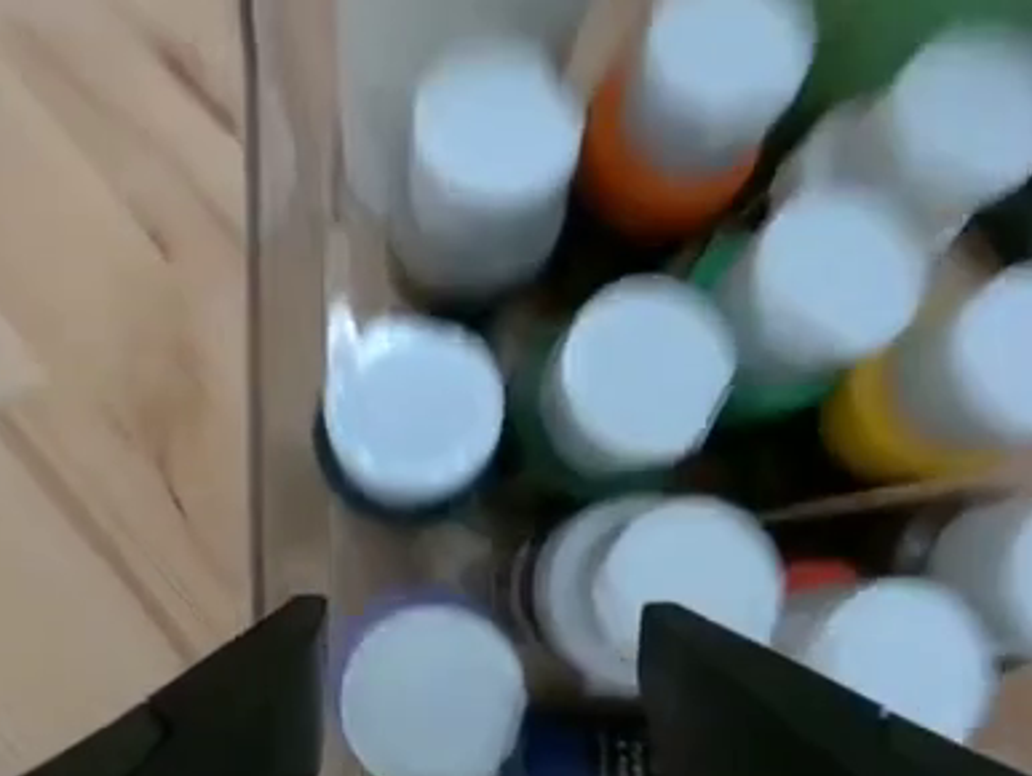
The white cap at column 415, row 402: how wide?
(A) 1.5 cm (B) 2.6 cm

B

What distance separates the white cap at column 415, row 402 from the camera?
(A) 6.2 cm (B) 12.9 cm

B

